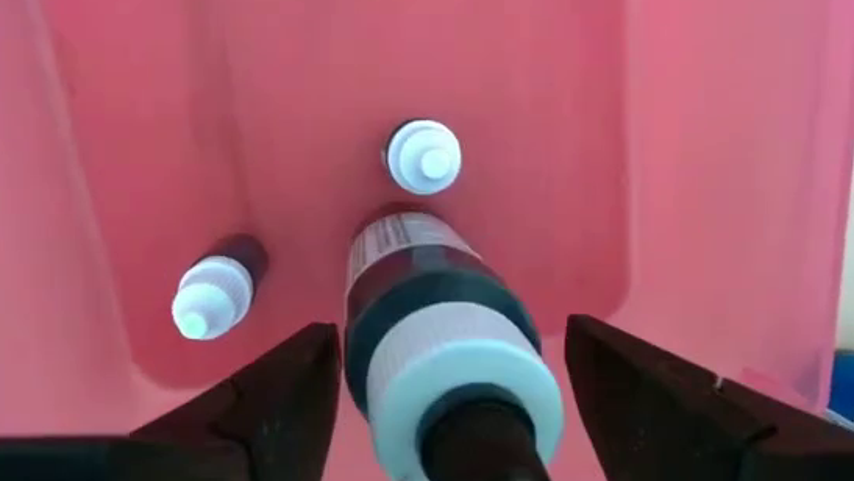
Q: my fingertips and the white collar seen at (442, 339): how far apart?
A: About 3.4 cm from the white collar seen at (442, 339).
